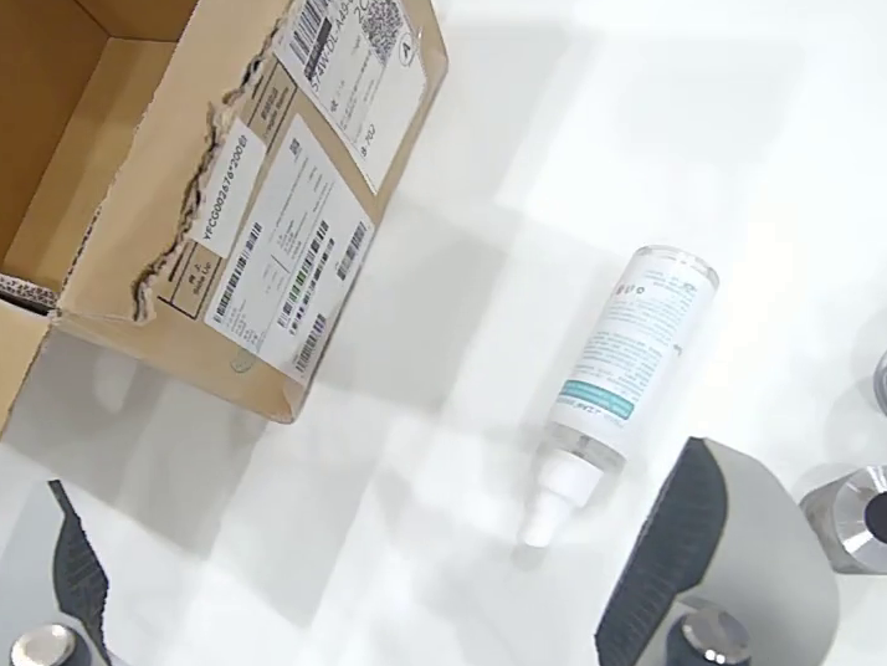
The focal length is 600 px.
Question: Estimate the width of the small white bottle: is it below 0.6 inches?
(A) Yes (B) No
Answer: B

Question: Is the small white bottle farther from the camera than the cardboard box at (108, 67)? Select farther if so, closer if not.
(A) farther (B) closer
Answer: B

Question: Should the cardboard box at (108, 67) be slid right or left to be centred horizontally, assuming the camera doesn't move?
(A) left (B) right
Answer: B

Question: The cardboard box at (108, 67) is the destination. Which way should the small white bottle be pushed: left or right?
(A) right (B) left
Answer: B

